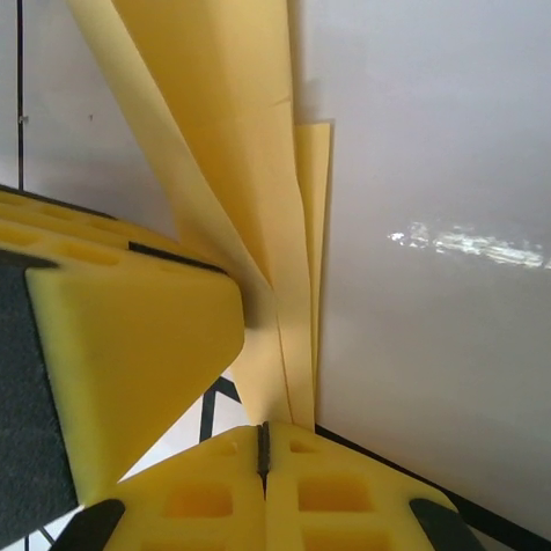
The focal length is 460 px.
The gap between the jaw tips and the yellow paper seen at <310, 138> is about 6.2 cm.
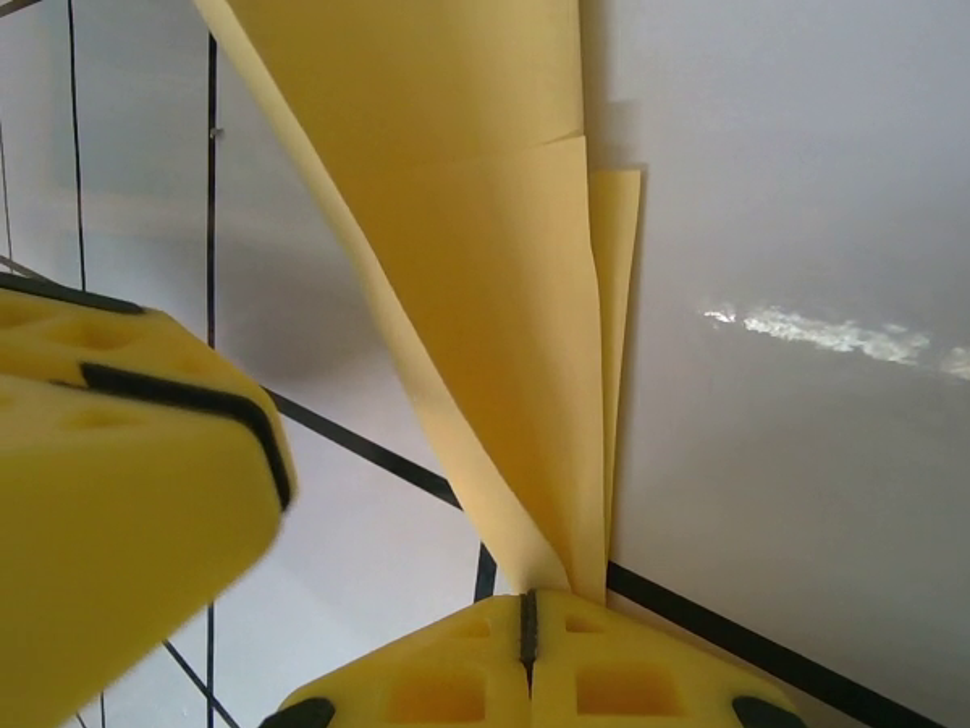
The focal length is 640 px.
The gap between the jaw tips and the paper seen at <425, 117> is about 7.5 cm.
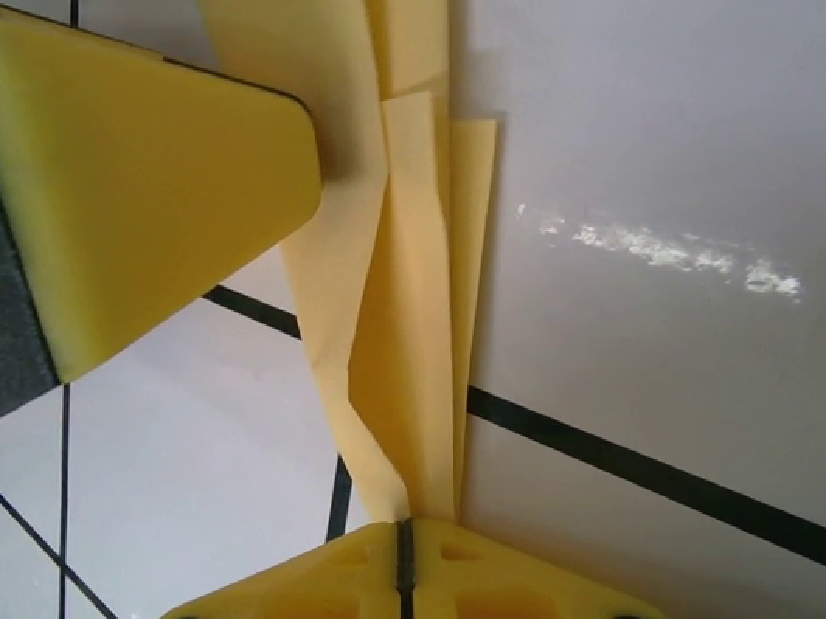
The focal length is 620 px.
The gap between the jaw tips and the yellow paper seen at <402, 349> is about 3.2 cm.
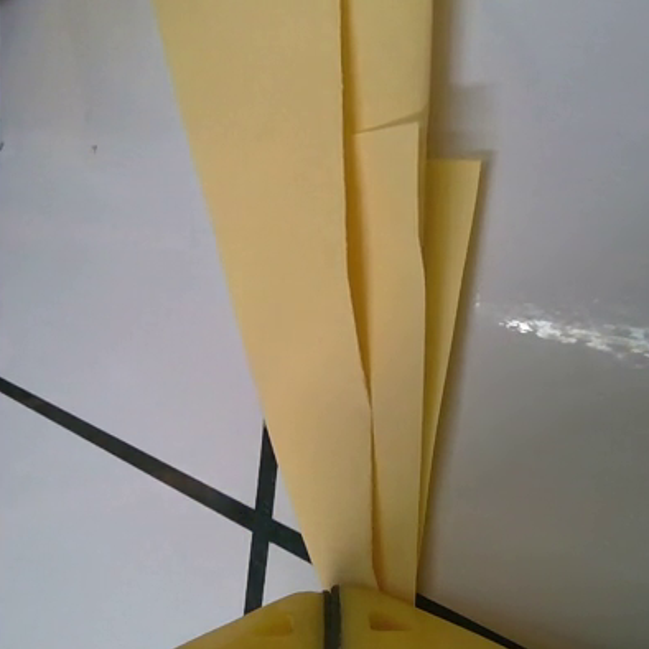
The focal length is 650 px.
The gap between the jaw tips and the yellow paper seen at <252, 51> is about 7.9 cm.
